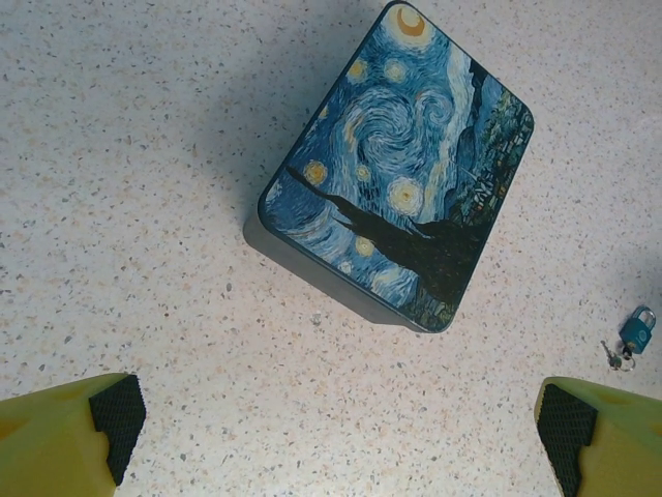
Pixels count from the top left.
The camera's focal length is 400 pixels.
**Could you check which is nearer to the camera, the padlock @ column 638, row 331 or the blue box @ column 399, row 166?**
The blue box is closest.

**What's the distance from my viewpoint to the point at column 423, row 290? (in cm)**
Roughly 23 cm.

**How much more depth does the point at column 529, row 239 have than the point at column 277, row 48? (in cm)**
by 6 cm

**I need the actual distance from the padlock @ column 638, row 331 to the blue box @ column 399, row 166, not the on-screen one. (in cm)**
Looks like 31 cm.

